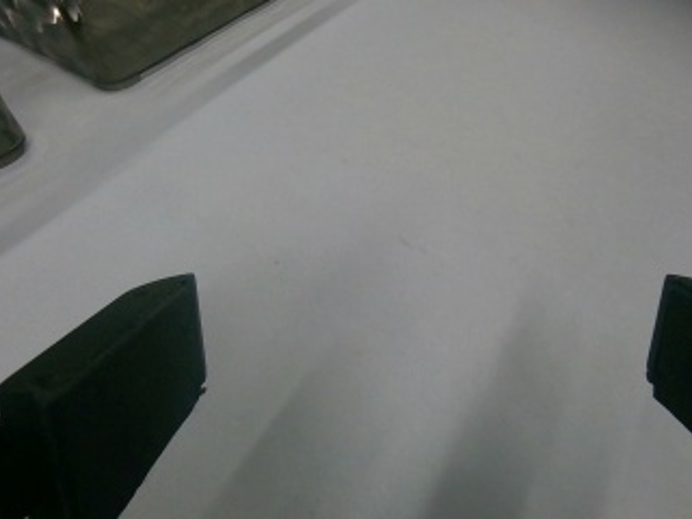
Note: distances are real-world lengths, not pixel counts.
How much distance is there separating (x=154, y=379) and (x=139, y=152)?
12.4 cm

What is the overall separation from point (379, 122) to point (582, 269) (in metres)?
0.098

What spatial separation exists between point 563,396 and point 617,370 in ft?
0.067

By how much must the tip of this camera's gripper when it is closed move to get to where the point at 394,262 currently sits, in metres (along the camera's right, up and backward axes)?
(-0.003, 0.007, -0.041)

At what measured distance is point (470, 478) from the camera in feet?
0.378

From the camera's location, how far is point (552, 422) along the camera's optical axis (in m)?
0.124

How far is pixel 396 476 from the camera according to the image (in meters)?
0.115

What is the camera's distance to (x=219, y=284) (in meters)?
0.146

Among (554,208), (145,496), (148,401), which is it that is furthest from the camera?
(554,208)

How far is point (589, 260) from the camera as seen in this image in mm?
156

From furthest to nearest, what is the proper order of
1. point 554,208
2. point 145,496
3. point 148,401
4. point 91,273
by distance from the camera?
point 554,208 → point 91,273 → point 145,496 → point 148,401

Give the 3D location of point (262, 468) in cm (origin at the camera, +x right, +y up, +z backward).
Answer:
(-2.0, -5.1, -11.6)

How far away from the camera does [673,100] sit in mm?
213

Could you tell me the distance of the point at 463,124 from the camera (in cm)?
19.5

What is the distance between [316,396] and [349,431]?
0.041 ft

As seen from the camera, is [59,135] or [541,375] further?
[59,135]

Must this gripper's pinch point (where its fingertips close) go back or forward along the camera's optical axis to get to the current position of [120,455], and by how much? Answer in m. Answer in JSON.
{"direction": "back", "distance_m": 0.043}

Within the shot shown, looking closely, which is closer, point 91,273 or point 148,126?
point 91,273

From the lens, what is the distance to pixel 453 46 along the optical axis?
23.0 cm

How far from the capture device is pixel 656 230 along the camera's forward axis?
0.542ft

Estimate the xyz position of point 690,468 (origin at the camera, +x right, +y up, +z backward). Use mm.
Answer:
(92, -56, -117)

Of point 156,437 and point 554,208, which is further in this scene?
point 554,208

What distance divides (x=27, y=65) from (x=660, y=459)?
26.7 centimetres

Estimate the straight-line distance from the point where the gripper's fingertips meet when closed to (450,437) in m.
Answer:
0.041

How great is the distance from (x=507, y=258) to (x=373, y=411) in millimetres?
70

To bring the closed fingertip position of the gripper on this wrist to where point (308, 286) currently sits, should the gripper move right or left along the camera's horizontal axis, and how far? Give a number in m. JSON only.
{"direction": "left", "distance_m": 0.030}

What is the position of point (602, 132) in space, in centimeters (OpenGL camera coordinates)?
(11.2, 5.5, -19.6)
